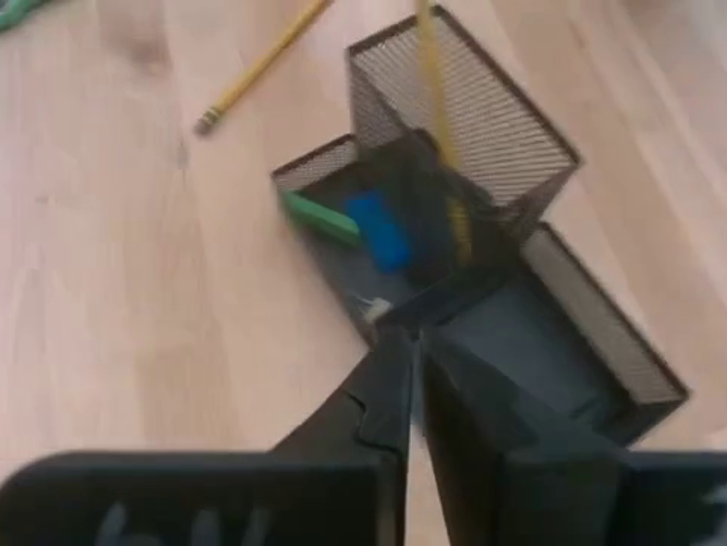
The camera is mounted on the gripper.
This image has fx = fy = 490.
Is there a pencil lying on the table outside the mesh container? Yes, there is.
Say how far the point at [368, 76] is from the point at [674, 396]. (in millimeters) 208 mm
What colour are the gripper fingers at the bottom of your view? Black.
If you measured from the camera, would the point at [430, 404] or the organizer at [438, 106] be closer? The point at [430, 404]
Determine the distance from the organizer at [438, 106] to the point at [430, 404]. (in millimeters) 175 mm
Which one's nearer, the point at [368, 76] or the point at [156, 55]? The point at [368, 76]
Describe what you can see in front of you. A dark mesh desk organizer sits on a light wooden surface, holding a few items including a blue object, a green object and a long yellow one. A yellow pencil lies on the surface nearby, and part of something green shows at the top left corner. Your black gripper is at the bottom of the view, reaching toward the organizer.
